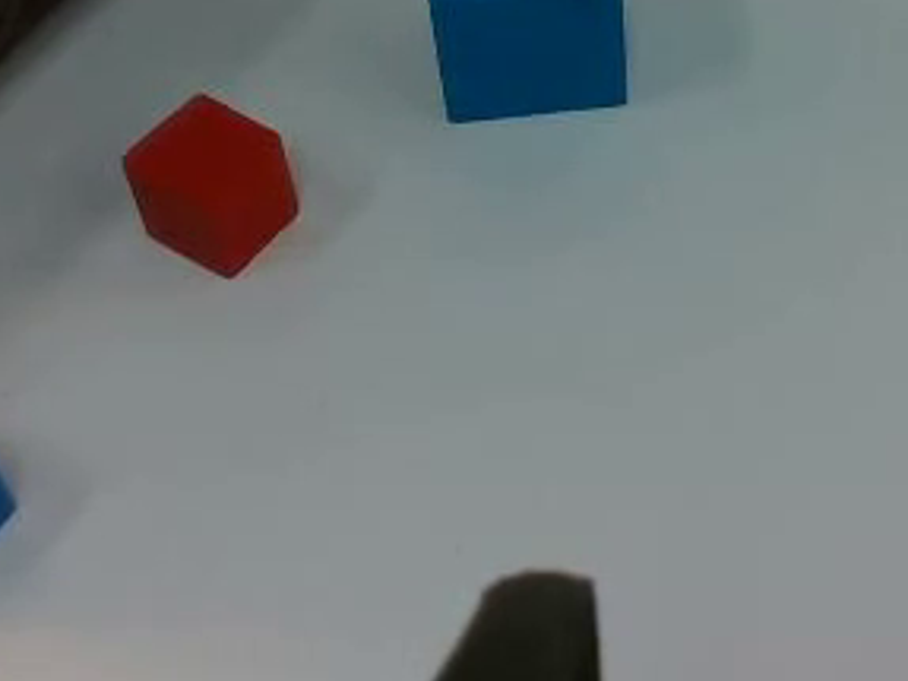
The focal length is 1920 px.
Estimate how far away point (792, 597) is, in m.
0.425
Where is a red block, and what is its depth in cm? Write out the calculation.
Location: (210, 175)
Opposite edges: (157, 239), (269, 127)
Size in the image = √((269 - 157)² + (239 - 127)²) = 158 px
Physical size ≈ 4.1 cm
Distance from the camera = focal length · physical size / size in the image = 1920 · 4.1 / 158 = 49.8 cm
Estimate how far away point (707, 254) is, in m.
0.489
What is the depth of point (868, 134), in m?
0.516
